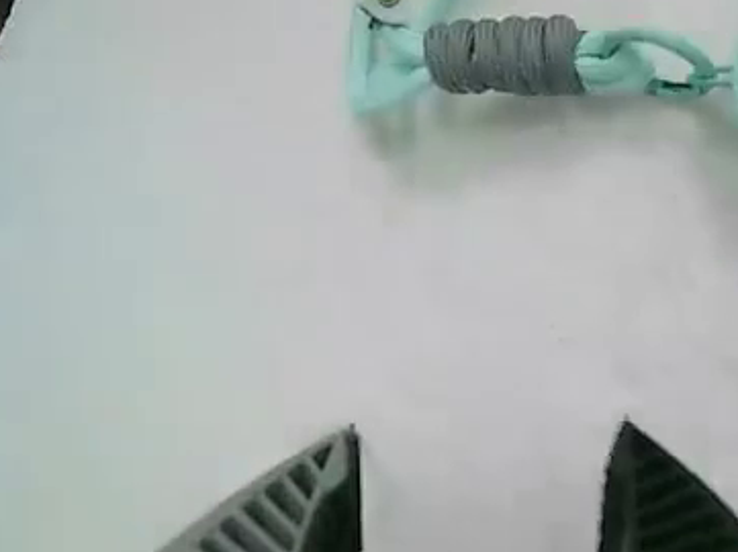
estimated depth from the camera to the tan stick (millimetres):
Not in the image
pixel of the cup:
Not found
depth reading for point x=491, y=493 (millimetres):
194
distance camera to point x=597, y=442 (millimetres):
182
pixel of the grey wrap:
x=501, y=56
